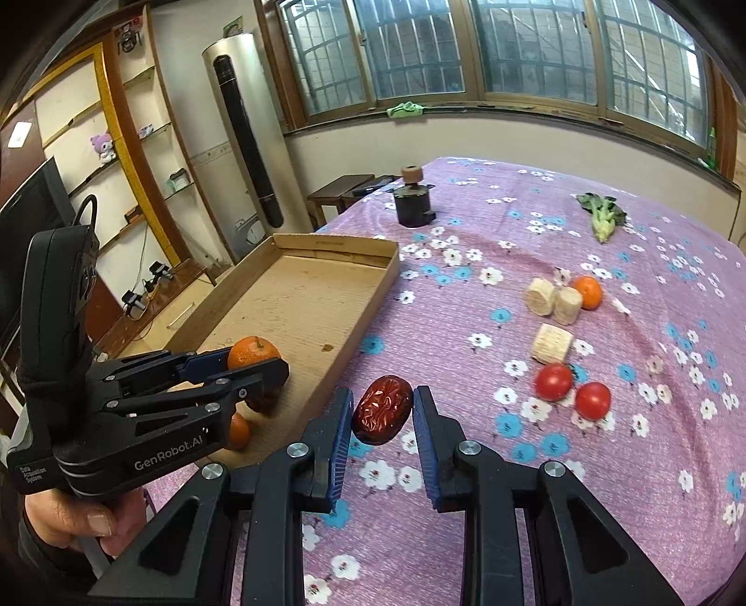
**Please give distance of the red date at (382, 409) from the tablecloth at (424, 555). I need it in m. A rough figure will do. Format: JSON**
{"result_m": 0.12}

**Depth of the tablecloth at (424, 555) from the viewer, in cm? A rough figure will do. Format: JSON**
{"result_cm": 14}

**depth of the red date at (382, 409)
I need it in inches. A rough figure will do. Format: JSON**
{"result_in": 4}

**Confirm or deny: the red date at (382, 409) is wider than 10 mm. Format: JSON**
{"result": true}

